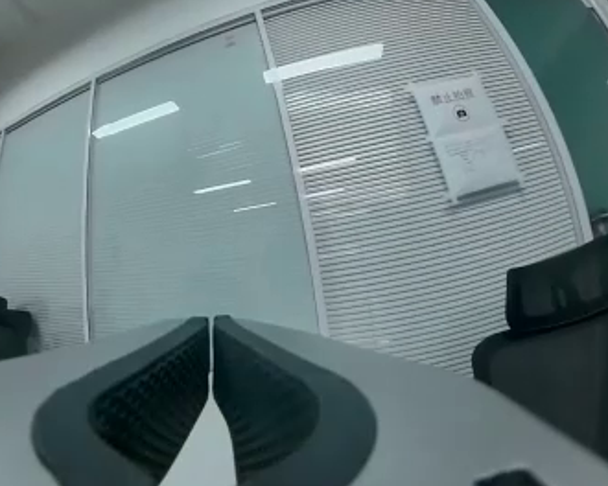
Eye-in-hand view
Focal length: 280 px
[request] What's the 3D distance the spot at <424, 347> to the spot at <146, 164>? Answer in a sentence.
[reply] The segment joining the spot at <424, 347> and the spot at <146, 164> has a length of 1.33 m.
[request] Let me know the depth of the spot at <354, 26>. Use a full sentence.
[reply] The distance between the camera and the spot at <354, 26> comes out to 1.08 m.
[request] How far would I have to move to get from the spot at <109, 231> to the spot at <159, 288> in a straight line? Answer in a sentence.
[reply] distance from the spot at <109, 231> to the spot at <159, 288> is roughly 0.38 m
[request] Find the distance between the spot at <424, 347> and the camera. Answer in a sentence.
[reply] From the look of it, the spot at <424, 347> is 0.99 m from the camera.
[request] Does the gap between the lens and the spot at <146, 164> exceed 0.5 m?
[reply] yes
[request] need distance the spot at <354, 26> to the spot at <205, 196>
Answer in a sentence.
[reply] The spot at <205, 196> lies at a distance from the spot at <354, 26> of about 1.03 m.
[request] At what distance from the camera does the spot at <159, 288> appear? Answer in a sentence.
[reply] The estimated depth of the spot at <159, 288> from the camera is 1.06 m.
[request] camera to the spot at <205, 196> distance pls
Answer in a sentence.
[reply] In camera coordinates, the spot at <205, 196> has a depth of 1.07 m.
